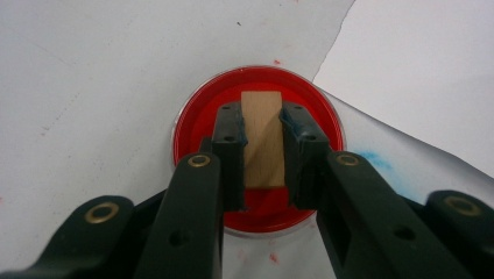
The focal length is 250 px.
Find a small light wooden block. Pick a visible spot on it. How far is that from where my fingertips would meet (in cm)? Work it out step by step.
Where the fingertips would meet: at (258, 128), depth ≈ 10.8 cm
Small light wooden block: at (261, 101), depth ≈ 10.3 cm
Ahead = object depth − fingertip depth = 10.3 − 10.8 = -0.5 cm
Right of the fingertips ≈ 0.1 cm
Down from the fingertips ≈ -1.1 cm
Distance = √(ahead² + right² + down²) = √((-0.5)² + 0.1² + (-1.1)²) = 1.2 cm
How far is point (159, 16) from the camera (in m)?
0.145
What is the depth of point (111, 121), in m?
0.132
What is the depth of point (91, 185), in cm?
12.5
